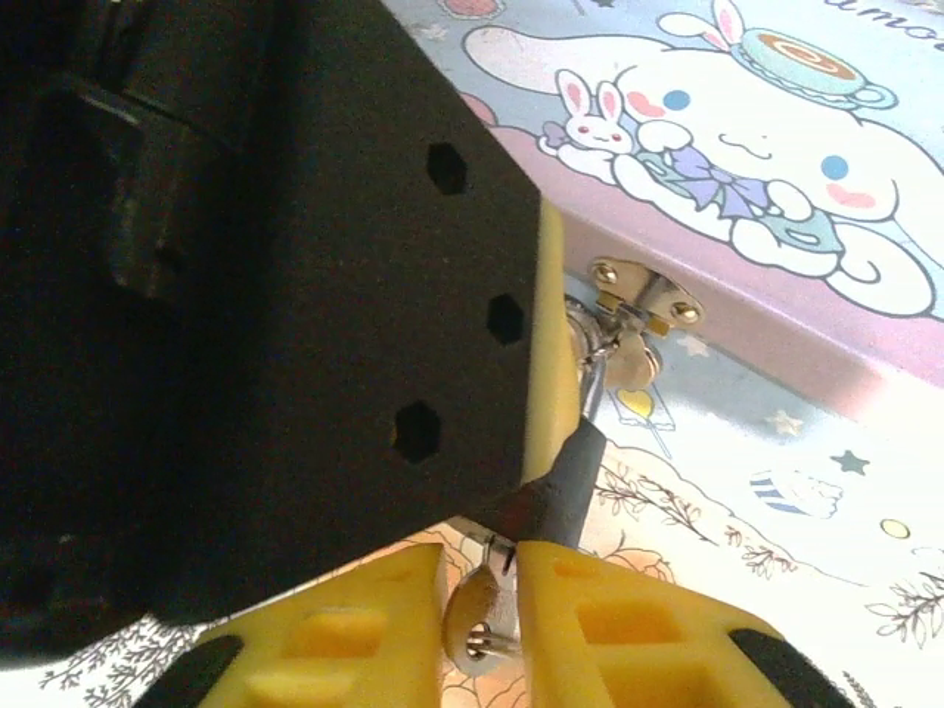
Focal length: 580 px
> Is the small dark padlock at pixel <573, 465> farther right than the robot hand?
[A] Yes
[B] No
A
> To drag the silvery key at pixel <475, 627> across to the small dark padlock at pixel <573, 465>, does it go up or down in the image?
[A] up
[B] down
A
